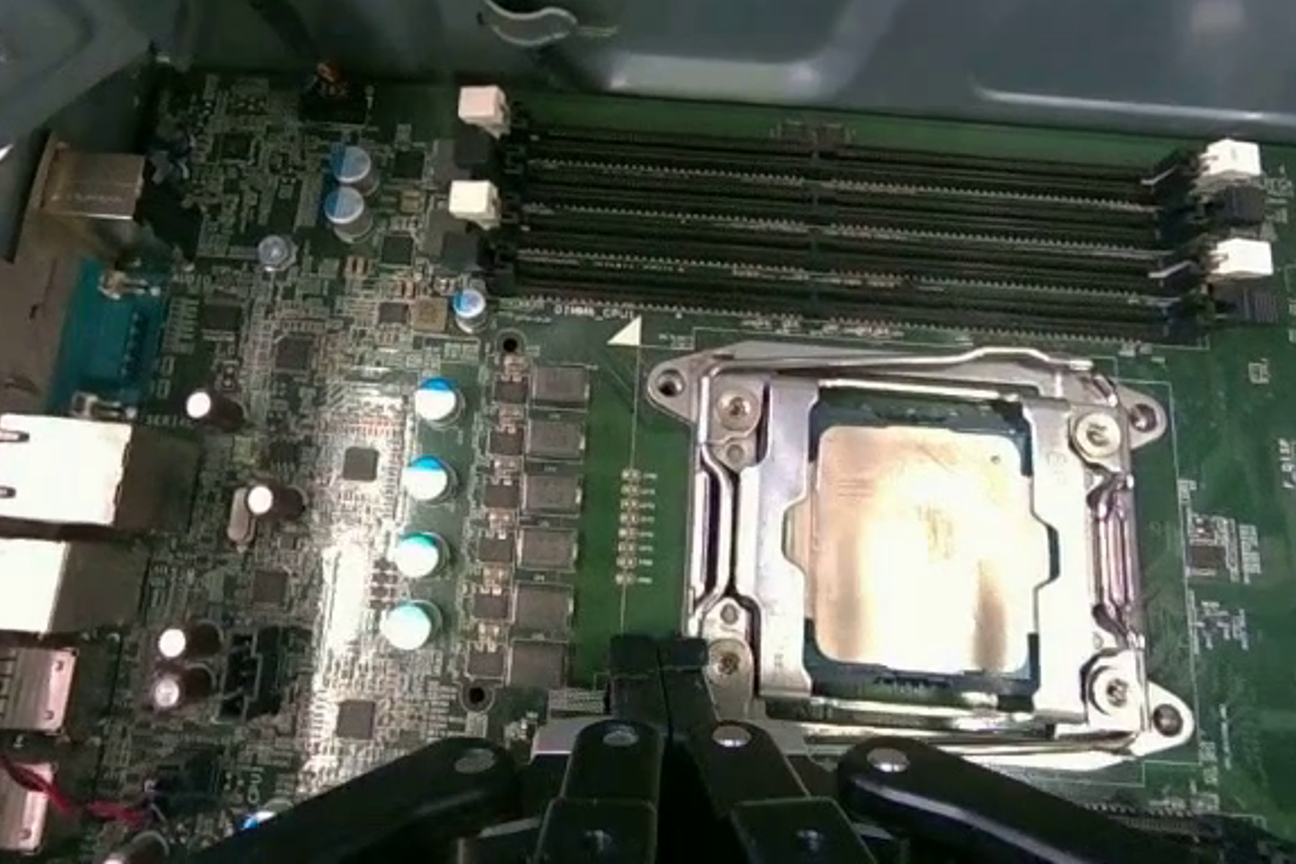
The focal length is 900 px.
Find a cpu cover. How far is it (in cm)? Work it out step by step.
Location: (908, 386)
Edge pixels: (689, 556), (1136, 556)
Size in the image = 1136 − 689 = 447 px
True size ≈ 8.3 cm
Depth = focal length × true size ÷ size in the image = 900 × 8.3 ÷ 447 = 16.7 cm
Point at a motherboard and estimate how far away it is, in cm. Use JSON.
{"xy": [290, 436], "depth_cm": 17.4}
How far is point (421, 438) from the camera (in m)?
0.173
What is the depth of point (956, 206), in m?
0.185
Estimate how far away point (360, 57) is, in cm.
18.7
